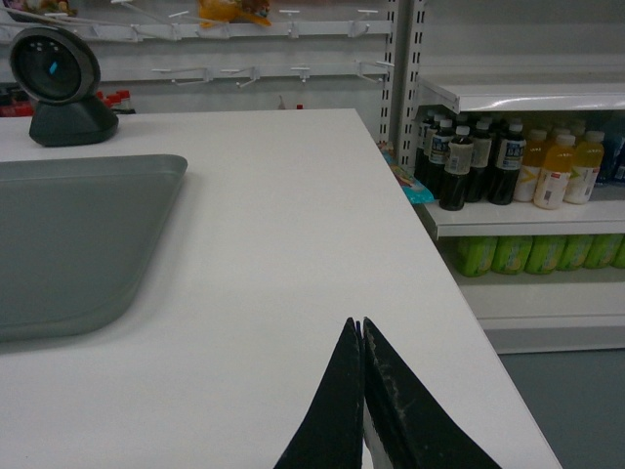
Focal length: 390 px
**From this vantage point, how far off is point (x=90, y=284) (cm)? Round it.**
Close to 26 cm.

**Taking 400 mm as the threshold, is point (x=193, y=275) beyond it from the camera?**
No

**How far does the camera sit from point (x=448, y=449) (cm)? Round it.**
I'd estimate 6 cm.

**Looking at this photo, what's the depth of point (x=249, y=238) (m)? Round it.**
I'd estimate 0.31 m.

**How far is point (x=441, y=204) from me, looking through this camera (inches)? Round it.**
It's 44 in away.

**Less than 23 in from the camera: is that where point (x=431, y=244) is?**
Yes

